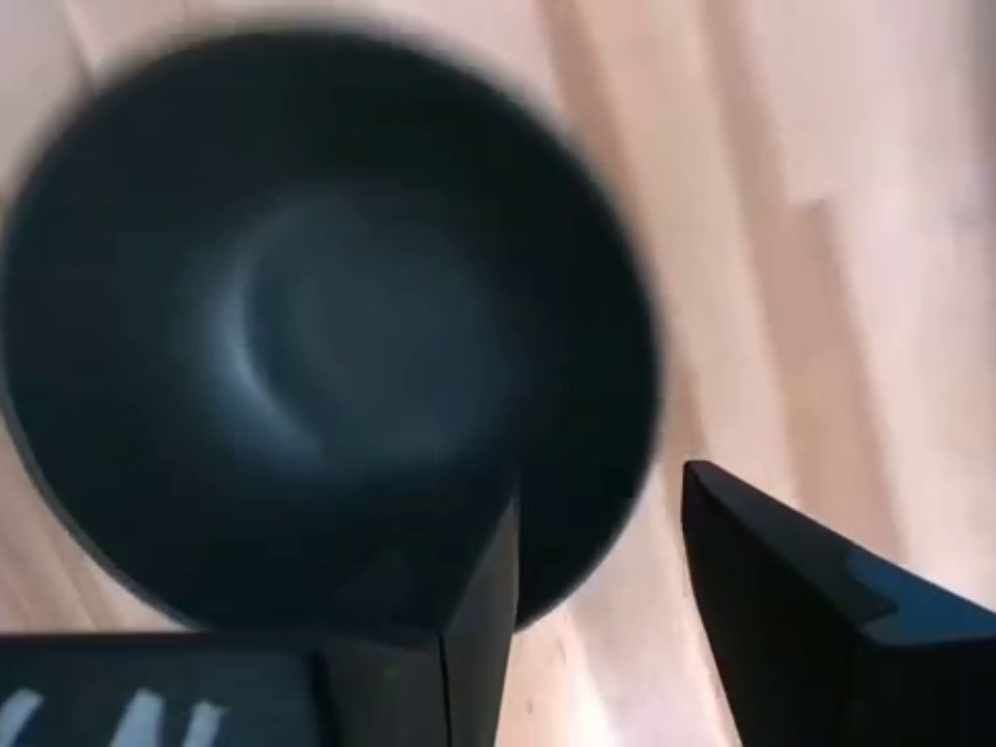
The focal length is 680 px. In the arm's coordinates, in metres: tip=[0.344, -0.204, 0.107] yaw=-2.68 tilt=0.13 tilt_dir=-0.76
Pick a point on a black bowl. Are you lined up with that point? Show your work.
Black bowl: at (316, 330)
Spot straight below the gripper: (597, 387)
Offset right in the picture ≈ -0.084 m
Offset up in the picture ≈ 0.009 m
Picture right, in the arm's axes = (cos(yaw), sin(yaw)) = (cos(-2.68), sin(-2.68)) = (-0.895, -0.445)
Picture up, in the arm's axes = (-sin(yaw), cos(yaw)) = (0.445, -0.895)
Move = offset right · picture right + offset up · picture up = -0.084 · (-0.895, -0.445) + 0.009 · (0.445, -0.895) = (0.079, 0.029) m
Goal = tip + move = (0.344, -0.204) + (0.079, 0.029) = (0.423, -0.175) m
Distance to move = √(0.079² + 0.029²) = 0.084 m
Lined up (within 0.02 m)? 0.084 ≥ 0.02, so no
